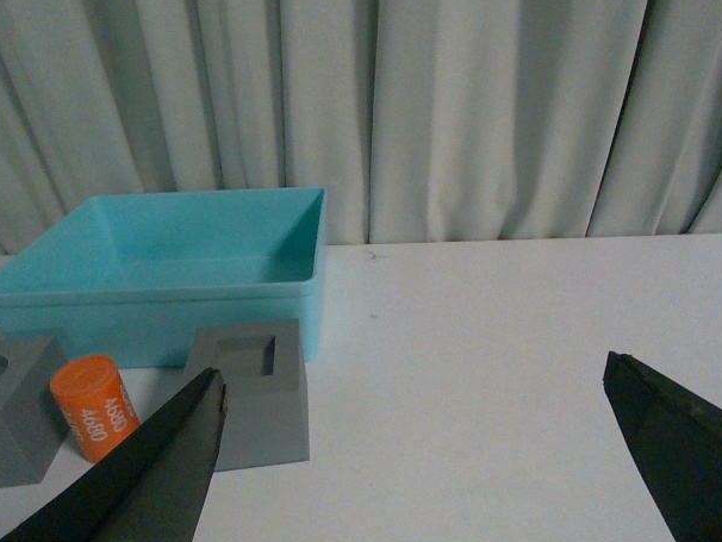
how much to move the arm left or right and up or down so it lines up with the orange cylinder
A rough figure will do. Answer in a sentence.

Getting the TCP in line with the orange cylinder takes 21 cm to the left and 19 cm down.

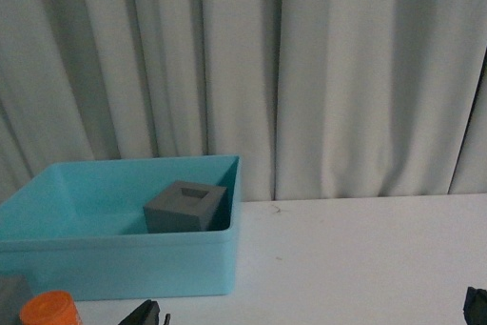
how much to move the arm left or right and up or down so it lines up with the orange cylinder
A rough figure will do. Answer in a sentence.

Getting the TCP in line with the orange cylinder takes 21 cm to the left and 19 cm down.

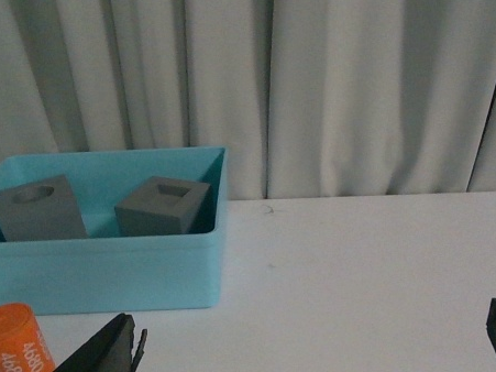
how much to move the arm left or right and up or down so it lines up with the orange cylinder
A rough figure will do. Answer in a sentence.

Getting the TCP in line with the orange cylinder takes 21 cm to the left and 19 cm down.

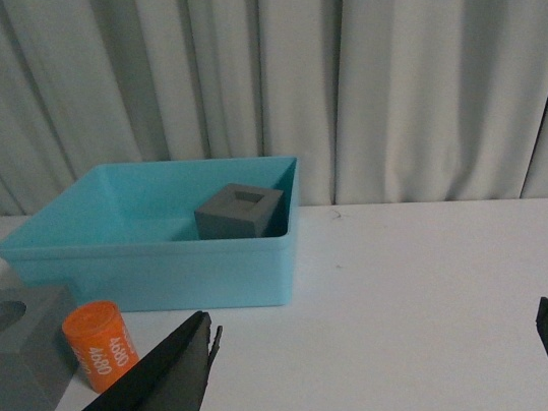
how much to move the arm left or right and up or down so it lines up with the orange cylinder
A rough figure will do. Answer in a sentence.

Getting the TCP in line with the orange cylinder takes 21 cm to the left and 19 cm down.

